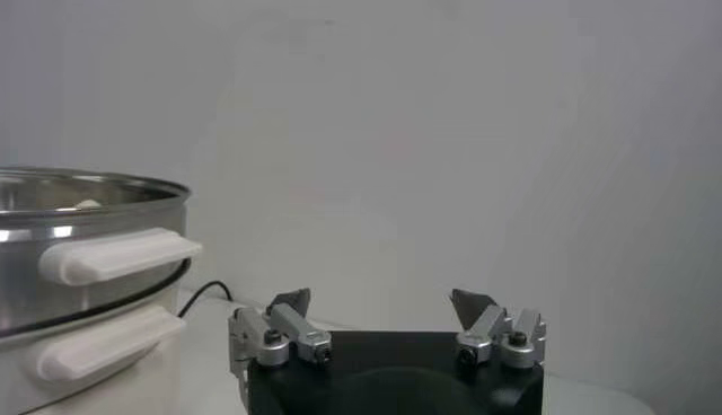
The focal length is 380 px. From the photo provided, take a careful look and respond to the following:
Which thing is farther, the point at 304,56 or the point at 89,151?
the point at 89,151

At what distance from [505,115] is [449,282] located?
0.798ft

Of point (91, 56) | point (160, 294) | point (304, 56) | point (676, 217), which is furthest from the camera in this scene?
point (91, 56)

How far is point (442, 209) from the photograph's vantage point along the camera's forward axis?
533 mm

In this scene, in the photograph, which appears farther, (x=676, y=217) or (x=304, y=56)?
(x=304, y=56)

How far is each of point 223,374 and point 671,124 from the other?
600mm

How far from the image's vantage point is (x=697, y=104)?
43.0 cm

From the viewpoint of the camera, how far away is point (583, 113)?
1.530ft

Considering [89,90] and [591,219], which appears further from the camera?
[89,90]

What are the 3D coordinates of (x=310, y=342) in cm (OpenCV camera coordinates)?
(-2.1, 5.1, 14.7)

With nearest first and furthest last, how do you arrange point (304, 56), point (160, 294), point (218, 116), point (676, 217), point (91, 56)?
1. point (160, 294)
2. point (676, 217)
3. point (304, 56)
4. point (218, 116)
5. point (91, 56)

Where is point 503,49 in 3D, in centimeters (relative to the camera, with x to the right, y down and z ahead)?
(18.1, -21.3, 48.6)

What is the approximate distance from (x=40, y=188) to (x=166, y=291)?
0.246 m

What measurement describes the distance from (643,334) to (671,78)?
0.316 meters

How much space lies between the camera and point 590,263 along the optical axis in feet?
1.588

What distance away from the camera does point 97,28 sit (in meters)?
0.687

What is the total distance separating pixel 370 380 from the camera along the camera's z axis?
0.133 metres

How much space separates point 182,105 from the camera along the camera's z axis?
0.648 m

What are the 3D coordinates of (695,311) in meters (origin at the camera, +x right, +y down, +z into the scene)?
(0.406, 0.123, 0.456)

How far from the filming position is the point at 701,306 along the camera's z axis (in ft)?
1.488

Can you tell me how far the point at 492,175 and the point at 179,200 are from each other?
1.257 ft

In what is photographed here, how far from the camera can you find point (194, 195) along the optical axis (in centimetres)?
66.1

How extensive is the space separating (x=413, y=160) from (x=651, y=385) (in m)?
0.428
